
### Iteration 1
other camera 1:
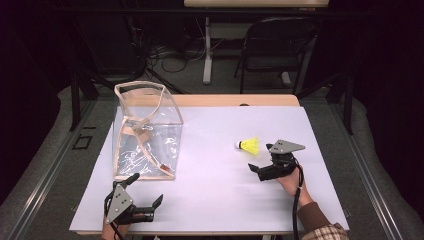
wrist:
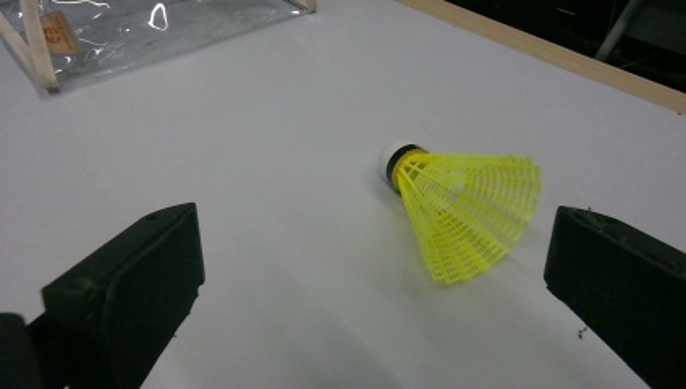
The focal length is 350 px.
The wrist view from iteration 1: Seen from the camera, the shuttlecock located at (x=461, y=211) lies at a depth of 7.4 in.

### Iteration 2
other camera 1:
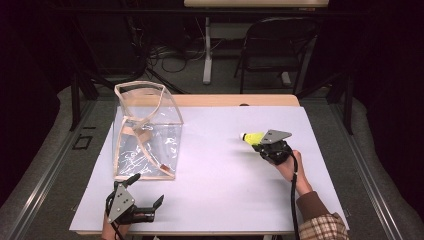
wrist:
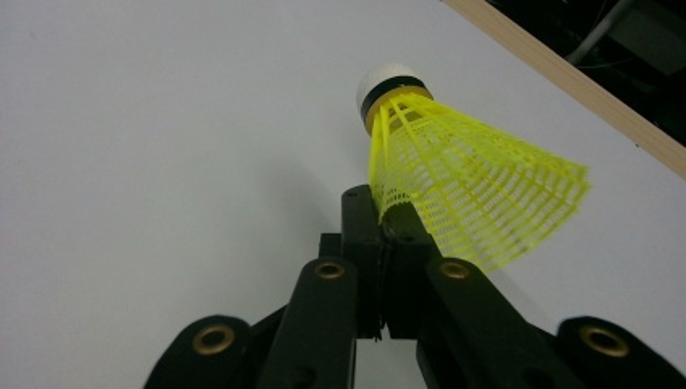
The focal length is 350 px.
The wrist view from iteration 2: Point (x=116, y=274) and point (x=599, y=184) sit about 10.9 in from each other.
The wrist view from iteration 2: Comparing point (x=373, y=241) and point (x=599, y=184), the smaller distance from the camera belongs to point (x=373, y=241).

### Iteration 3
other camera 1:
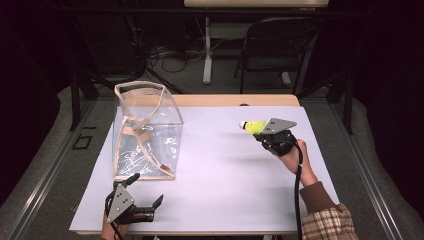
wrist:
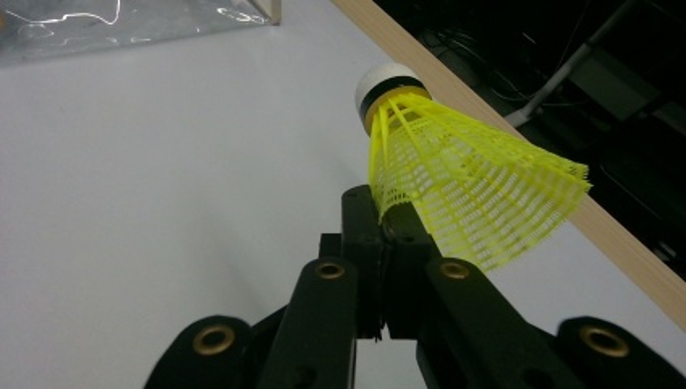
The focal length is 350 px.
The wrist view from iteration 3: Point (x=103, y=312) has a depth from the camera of 7.1 in.
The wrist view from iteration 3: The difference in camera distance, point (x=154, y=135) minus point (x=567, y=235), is -2.3 in.
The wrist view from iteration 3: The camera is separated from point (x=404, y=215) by 3.5 in.
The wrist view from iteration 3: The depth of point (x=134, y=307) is 7.3 in.
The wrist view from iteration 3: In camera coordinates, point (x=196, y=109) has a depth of 10.6 in.
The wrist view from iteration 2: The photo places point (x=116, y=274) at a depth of 5.5 in.
